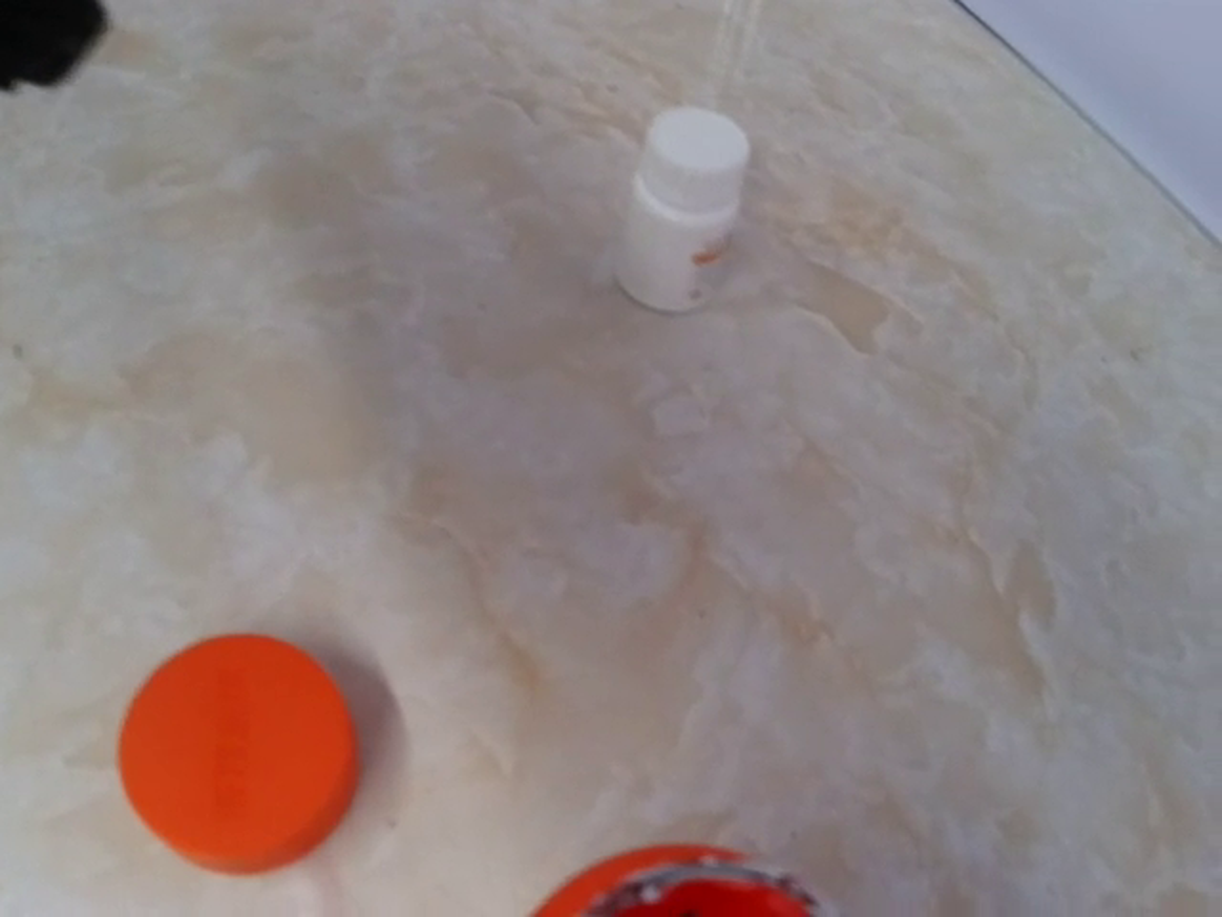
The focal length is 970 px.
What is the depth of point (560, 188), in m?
0.338
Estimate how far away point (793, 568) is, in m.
0.260
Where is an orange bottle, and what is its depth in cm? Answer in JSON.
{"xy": [694, 879], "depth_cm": 11.3}
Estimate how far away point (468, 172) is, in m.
0.338
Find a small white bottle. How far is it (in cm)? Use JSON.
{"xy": [694, 161], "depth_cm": 26.4}
